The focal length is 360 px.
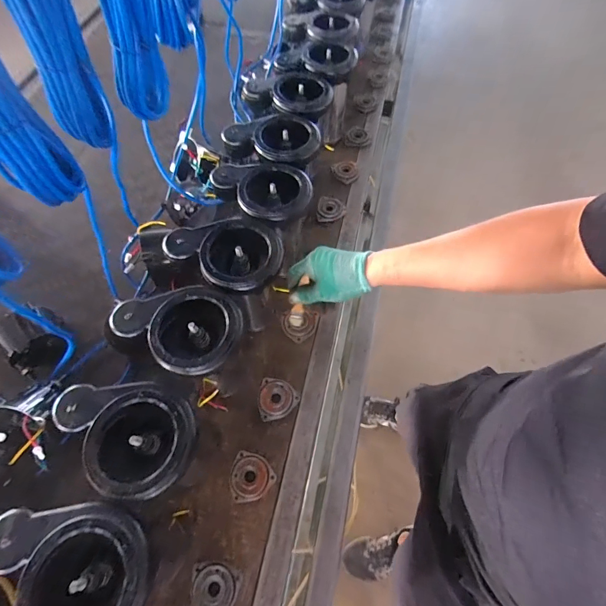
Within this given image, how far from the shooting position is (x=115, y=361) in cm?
64.5

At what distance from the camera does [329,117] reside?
823 mm

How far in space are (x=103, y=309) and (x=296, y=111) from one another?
0.526 metres

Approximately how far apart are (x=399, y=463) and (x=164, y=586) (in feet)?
3.148

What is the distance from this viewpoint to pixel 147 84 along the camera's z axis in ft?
1.464

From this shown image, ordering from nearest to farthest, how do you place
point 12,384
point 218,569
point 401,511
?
point 218,569 < point 12,384 < point 401,511

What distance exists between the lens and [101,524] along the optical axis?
1.149 ft

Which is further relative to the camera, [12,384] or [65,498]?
[12,384]

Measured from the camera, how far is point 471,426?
1.472 feet

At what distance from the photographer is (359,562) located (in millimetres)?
1063

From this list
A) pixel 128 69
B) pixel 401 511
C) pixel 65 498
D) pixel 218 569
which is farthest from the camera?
pixel 401 511

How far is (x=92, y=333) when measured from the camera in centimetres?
66.1

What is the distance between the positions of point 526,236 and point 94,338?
693 millimetres

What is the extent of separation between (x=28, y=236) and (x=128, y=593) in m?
0.681

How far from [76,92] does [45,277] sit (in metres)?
0.435

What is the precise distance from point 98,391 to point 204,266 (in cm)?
20.0

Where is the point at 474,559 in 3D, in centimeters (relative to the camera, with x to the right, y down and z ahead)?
(17.4, 26.0, 36.0)

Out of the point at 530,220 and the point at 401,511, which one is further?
the point at 401,511

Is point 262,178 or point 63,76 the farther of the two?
point 262,178

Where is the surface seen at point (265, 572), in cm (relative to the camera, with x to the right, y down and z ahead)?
(-5.3, 38.4, 50.7)

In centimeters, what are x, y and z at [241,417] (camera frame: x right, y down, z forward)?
(-10.2, 18.9, 58.8)

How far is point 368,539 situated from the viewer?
109.7 cm

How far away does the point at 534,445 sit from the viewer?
29.1 cm
